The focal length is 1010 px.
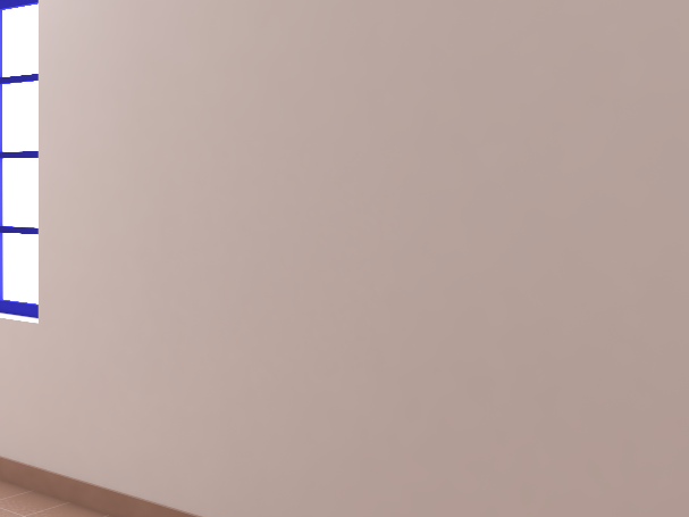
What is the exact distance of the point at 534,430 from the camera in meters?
2.90

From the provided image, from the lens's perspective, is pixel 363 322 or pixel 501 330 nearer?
pixel 501 330

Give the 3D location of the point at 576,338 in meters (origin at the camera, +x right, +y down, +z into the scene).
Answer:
(0.62, 0.21, 2.81)

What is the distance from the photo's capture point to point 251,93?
3.42 m

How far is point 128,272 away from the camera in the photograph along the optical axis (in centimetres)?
383

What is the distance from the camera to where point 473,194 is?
9.72ft

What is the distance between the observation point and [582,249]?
279 centimetres

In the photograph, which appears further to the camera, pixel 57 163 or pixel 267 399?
pixel 57 163

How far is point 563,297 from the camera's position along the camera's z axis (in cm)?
283

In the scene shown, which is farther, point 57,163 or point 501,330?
point 57,163

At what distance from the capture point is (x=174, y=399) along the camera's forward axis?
147 inches

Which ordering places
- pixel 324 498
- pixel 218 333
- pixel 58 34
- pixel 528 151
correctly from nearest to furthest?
pixel 528 151 → pixel 324 498 → pixel 218 333 → pixel 58 34

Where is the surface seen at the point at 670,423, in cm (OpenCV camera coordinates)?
(83, 42, 269)

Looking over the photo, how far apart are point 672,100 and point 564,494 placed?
1098 millimetres

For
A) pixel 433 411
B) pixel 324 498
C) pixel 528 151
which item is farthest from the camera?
pixel 324 498

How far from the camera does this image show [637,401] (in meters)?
2.73

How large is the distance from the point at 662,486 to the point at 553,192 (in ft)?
2.66

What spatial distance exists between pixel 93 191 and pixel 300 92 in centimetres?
109

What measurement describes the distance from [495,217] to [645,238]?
0.43 m

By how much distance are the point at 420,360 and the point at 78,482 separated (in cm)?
172

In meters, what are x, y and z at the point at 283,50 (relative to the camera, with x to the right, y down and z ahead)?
(-0.20, -0.70, 3.33)

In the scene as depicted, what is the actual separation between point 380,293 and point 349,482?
623 mm

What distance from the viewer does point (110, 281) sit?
3893 mm
